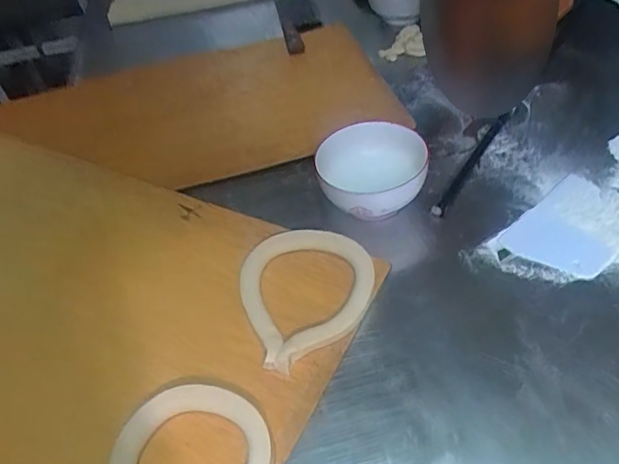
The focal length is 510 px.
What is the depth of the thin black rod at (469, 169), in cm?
69.3
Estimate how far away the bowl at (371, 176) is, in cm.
65.1
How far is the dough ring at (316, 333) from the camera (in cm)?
55.9
